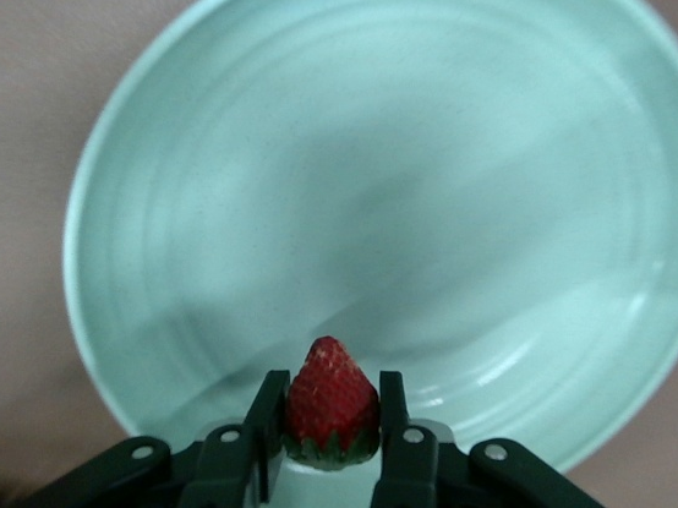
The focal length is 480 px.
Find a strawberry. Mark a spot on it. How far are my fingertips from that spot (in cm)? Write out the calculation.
Where the fingertips would meet: at (332, 398), depth ~ 16.4 cm
Strawberry: at (331, 392), depth ~ 13.6 cm
Forward = object depth - fingertip depth = 13.6 - 16.4 = -2.8 cm
Right of the fingertips ~ 0.1 cm
Down from the fingertips ~ -1.3 cm
Total distance = sqrt(forward**2 + right**2 + down**2) = sqrt((-2.8)**2 + 0.1**2 + (-1.3)**2) = 3.1 cm
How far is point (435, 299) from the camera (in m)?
0.170
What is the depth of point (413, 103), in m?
0.145
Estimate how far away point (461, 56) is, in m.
0.141
